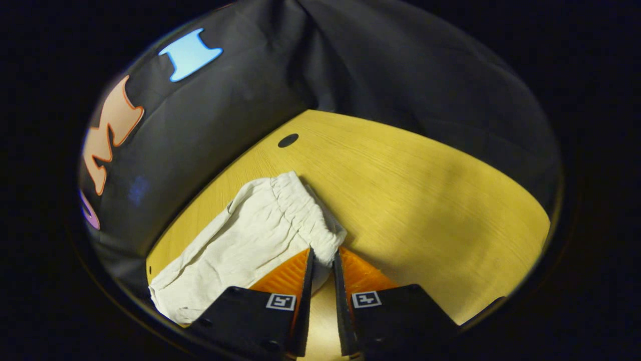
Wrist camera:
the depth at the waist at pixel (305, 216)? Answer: Somewhere near 15.6 centimeters.
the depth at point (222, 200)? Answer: Somewhere near 30.4 centimeters.
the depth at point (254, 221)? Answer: Somewhere near 18.1 centimeters.
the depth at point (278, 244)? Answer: Somewhere near 15.1 centimeters.
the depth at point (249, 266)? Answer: Somewhere near 14.0 centimeters.
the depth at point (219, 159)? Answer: Somewhere near 40.1 centimeters.
